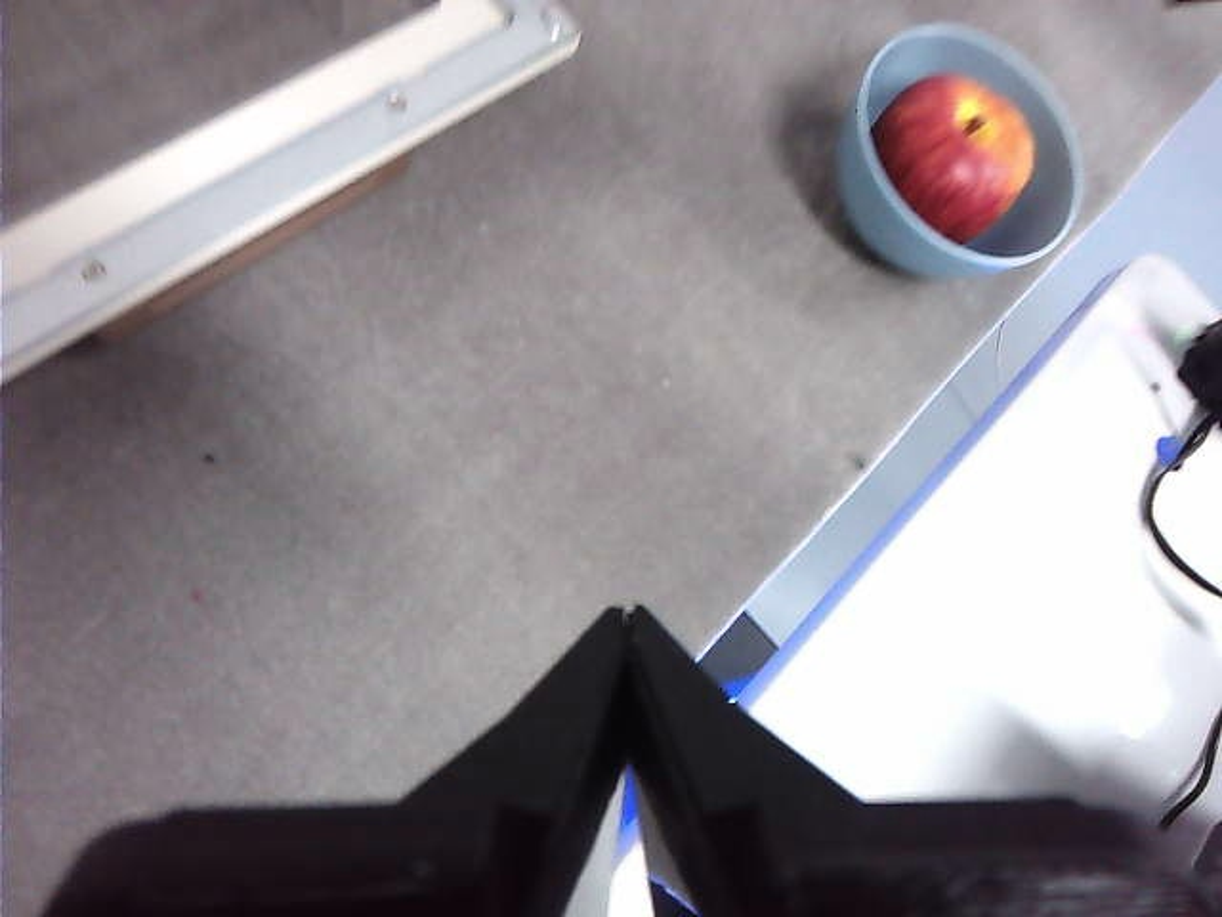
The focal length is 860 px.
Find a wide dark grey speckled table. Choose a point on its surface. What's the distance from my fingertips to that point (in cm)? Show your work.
Where the fingertips would meet: at (625, 635), depth ≈ 13.3 cm
Wide dark grey speckled table: at (440, 476), depth ≈ 33.9 cm
Ahead = object depth - fingertip depth = 33.9 - 13.3 = 20.6 cm
Right of the fingertips ≈ -7.3 cm
Down from the fingertips ≈ -2.0 cm
Distance = sqrt(ahead^2 + right^2 + down^2) = sqrt(20.6^2 + (-7.3)^2 + (-2.0)^2) = 21.9 cm
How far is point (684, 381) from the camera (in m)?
0.383
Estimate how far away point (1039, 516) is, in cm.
42.2
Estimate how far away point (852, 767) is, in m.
0.360
